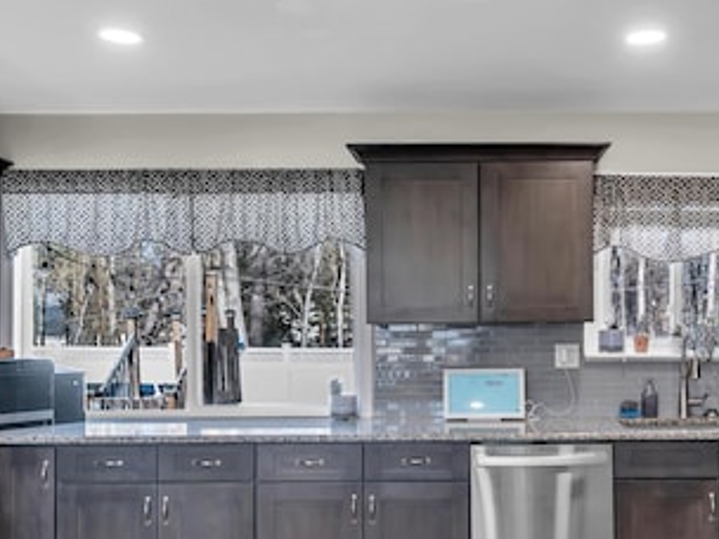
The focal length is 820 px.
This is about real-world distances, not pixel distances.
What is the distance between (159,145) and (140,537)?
2003 mm

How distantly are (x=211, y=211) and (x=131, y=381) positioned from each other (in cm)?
100

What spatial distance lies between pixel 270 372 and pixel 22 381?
1.20 meters

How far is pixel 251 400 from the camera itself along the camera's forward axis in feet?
14.2

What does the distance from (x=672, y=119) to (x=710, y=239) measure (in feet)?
2.14

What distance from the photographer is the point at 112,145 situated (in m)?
4.41

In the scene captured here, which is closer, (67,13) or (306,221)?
(67,13)

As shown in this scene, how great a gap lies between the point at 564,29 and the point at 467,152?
0.89 metres

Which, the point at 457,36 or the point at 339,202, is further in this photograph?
the point at 339,202

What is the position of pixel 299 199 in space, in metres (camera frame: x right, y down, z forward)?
(-0.30, -0.35, 4.28)

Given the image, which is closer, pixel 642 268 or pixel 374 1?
pixel 374 1

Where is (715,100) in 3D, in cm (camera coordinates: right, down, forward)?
(175, -82, 404)

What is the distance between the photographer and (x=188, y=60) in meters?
3.57

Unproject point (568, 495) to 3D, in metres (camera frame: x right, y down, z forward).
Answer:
(0.90, 0.97, 3.42)

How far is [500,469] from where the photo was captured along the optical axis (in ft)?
11.3

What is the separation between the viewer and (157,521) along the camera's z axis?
353cm

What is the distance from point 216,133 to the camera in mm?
4378

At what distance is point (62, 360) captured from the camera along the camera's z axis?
4.39m

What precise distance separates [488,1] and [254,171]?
1.77 metres

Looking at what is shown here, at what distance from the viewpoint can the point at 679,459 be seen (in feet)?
11.3

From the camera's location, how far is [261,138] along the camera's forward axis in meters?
4.36
